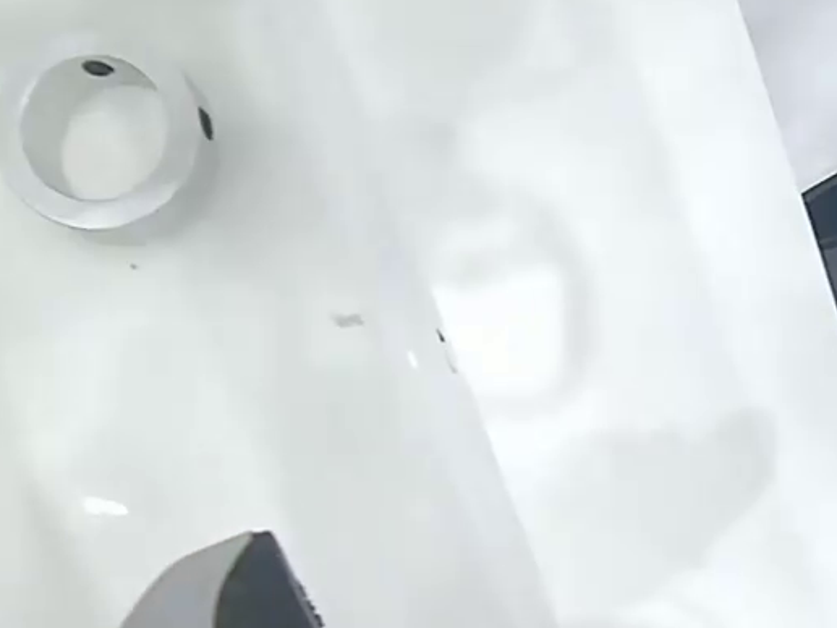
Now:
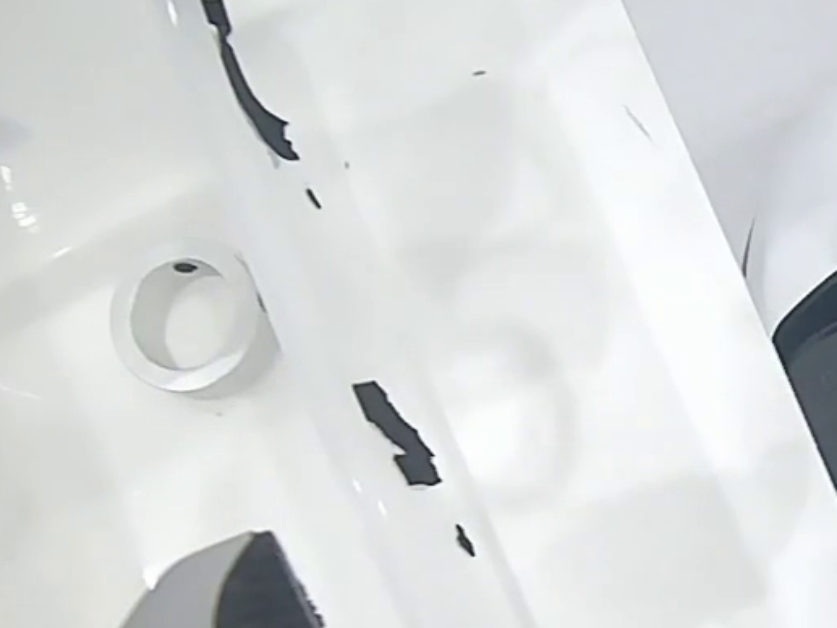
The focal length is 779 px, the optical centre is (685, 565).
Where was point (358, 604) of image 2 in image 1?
[312, 514]
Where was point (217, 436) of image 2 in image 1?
[131, 293]
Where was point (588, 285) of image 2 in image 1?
[616, 156]
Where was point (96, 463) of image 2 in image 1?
out of view
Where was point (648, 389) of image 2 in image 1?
[678, 288]
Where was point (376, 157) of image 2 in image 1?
out of view
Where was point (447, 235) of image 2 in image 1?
[446, 71]
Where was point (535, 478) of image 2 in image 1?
[539, 381]
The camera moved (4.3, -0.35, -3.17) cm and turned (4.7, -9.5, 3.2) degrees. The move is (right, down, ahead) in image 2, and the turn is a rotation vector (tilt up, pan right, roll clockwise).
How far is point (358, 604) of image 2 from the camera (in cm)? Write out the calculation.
In image 1: (312, 514)
Lens distortion: small
Without the rotation = (312, 514) rotated by (-4.7, 9.5, -3.2) degrees = (460, 595)
Parallax in x = 460 − 358 = 102 px
Pixels from centre = 460 − 685 = -225 px
Depth = (focal length × move right − pixels from centre × move ahead) ÷ parallax = (779 × 4.3 − (-225) × (-3.17)) ÷ 102 = (3349.7 − 713.25) ÷ 102 = 2636.45 ÷ 102 = 25.8 cm
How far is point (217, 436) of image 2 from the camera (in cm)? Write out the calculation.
In image 1: (131, 293)
Lens distortion: too large to triangulate
Depth by eye ≈ 25.6 cm
